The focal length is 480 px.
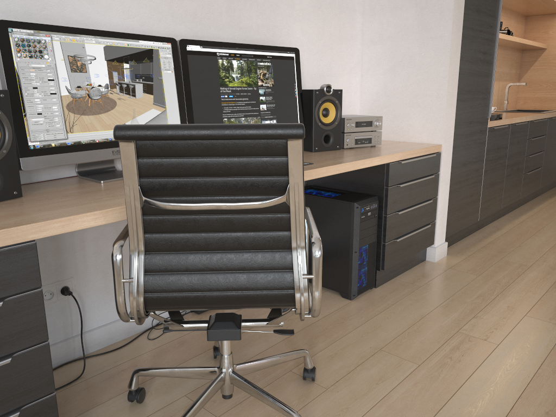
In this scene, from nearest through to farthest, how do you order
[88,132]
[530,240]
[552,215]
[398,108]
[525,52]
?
[88,132]
[398,108]
[530,240]
[552,215]
[525,52]

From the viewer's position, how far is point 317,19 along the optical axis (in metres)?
2.80

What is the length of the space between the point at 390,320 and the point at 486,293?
0.67 metres

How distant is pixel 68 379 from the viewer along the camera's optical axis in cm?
184

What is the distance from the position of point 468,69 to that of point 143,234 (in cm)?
251

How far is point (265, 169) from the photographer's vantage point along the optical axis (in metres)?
1.25

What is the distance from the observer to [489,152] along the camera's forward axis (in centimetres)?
355

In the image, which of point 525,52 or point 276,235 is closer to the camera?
point 276,235

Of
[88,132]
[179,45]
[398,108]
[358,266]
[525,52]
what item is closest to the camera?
[88,132]

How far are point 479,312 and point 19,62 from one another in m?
2.23

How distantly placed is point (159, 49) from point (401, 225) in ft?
5.14

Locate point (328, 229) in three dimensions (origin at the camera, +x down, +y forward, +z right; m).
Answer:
(0.11, 2.54, 0.26)

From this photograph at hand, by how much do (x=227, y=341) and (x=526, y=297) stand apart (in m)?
1.77

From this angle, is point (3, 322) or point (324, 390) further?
point (324, 390)

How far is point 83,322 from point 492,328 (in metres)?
1.81

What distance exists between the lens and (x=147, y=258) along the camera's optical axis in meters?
1.36

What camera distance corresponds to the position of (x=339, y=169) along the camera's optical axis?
216 cm

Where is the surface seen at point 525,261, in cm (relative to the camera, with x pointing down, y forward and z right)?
(34, 308, 158)

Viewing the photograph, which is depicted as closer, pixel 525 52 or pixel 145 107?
pixel 145 107

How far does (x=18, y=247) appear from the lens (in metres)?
1.19

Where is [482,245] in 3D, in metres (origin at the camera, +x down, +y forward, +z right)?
(0.26, 3.40, 1.45)

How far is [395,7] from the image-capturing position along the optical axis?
9.73 ft

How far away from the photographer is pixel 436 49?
2.84 m
